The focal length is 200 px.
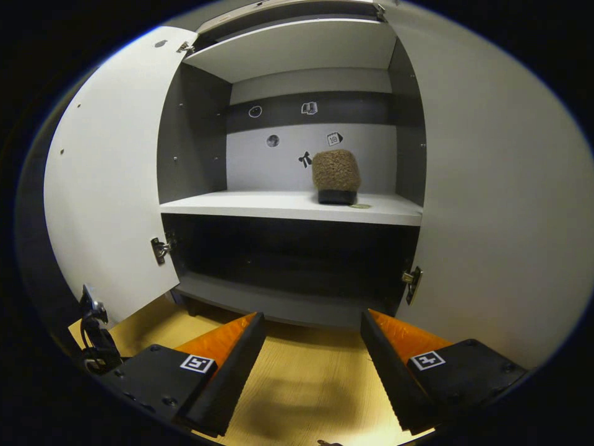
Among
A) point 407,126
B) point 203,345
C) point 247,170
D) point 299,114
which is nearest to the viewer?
point 203,345

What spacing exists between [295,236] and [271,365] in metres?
0.390

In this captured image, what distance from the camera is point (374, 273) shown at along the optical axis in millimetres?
419

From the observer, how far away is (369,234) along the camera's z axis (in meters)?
0.501

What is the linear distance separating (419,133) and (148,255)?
0.558 metres

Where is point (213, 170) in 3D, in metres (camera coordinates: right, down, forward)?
(-0.240, -0.172, 0.511)

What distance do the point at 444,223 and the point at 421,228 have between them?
0.059 m

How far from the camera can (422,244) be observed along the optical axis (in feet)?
0.667

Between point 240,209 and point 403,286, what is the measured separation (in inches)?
11.24

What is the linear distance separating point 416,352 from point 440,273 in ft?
0.392

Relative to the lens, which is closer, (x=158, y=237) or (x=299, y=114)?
(x=158, y=237)

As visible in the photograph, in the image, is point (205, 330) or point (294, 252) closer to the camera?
point (205, 330)

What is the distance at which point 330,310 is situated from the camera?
31.1 centimetres

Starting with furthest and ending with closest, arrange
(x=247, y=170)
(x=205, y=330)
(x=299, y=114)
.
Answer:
(x=247, y=170) → (x=299, y=114) → (x=205, y=330)

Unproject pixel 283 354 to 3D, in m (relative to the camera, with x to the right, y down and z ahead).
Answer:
(-0.034, 0.309, 0.326)

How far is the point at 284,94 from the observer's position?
45.7cm

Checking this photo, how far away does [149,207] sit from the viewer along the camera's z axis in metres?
0.310

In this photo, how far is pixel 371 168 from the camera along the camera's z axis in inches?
18.07

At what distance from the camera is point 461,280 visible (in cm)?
11.2

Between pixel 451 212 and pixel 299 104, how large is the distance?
502 millimetres

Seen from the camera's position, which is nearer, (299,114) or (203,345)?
(203,345)

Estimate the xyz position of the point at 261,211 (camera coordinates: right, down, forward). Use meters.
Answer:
(-0.051, -0.018, 0.276)

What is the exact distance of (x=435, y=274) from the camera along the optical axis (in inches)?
6.31
